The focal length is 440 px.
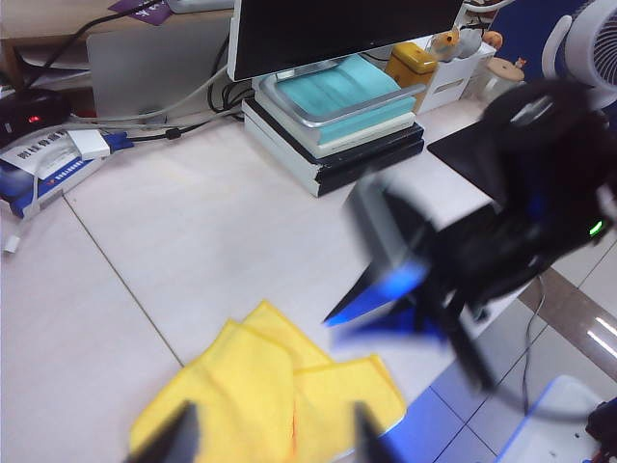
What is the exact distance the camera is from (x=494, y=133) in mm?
260

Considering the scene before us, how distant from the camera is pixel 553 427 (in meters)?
0.544

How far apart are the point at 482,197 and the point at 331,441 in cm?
56.2

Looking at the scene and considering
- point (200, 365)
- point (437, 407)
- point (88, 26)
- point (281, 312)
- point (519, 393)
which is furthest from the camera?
point (519, 393)

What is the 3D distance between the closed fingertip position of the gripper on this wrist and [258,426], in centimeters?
39.9

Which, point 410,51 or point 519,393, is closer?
point 410,51

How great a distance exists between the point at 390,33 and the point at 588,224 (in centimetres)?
56.8

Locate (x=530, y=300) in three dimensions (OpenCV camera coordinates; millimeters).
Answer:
(865, 275, 1778)

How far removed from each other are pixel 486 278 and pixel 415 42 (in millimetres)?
756

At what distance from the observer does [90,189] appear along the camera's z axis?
62.4 centimetres

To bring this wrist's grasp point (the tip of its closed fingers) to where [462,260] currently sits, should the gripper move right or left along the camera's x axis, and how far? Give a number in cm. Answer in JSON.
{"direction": "right", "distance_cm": 10.7}

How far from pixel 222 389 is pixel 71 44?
0.529 m

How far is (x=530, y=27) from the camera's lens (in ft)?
3.617

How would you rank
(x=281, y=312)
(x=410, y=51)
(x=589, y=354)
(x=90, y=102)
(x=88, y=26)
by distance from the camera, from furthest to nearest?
1. (x=589, y=354)
2. (x=410, y=51)
3. (x=90, y=102)
4. (x=88, y=26)
5. (x=281, y=312)

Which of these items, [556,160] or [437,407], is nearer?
[556,160]

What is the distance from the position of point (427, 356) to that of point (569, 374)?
131.0cm

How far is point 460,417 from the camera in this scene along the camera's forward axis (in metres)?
1.374

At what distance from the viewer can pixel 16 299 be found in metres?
0.493

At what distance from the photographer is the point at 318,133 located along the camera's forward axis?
69.0 centimetres

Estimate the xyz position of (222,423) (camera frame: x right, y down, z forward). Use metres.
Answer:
(-0.097, 0.196, 0.451)

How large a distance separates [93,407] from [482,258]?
398 mm

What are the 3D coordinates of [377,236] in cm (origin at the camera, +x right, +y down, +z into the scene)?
(3.4, 0.2, 24.3)

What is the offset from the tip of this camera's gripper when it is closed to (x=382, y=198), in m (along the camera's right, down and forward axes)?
(0.048, -0.058, 0.167)

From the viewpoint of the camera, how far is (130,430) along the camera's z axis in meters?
0.433

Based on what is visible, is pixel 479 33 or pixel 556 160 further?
pixel 479 33

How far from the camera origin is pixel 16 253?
53.0 cm

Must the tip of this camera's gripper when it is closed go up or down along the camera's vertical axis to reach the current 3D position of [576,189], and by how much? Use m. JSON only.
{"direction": "up", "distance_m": 0.062}
